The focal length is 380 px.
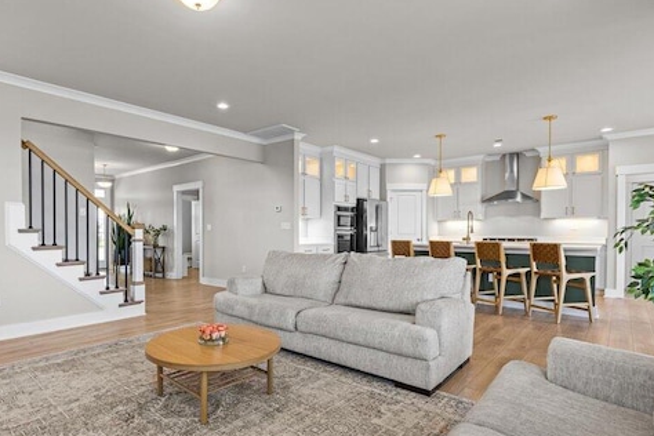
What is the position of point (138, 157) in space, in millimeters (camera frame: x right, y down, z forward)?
(-3996, -1256, 7794)

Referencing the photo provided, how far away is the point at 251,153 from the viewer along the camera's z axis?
648cm

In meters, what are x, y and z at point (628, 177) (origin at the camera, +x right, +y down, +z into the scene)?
(4.72, -0.61, 6.79)

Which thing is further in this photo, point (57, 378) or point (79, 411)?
point (57, 378)

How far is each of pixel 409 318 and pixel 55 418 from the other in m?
2.38

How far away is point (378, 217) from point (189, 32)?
5.91 metres

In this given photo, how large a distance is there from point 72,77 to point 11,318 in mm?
2537

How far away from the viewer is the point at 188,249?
899 cm

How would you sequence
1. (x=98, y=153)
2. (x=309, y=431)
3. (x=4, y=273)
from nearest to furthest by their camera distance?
1. (x=309, y=431)
2. (x=4, y=273)
3. (x=98, y=153)

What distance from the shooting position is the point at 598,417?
1.47m

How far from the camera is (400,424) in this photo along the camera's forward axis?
2.16 metres

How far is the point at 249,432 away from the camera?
1968mm

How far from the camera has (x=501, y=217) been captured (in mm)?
8402

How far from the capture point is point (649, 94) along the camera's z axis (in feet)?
16.3

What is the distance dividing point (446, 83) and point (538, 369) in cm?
329

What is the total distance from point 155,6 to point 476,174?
7.30 meters

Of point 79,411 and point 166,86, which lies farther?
point 166,86

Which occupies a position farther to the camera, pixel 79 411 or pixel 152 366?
pixel 152 366

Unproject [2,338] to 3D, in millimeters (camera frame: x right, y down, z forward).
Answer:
(-3247, 1204, 3418)

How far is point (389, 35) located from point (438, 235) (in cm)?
646

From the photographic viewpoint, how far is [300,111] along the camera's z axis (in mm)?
5171

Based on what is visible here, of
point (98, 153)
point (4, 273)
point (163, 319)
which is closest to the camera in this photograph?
point (4, 273)

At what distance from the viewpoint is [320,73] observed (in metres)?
4.00
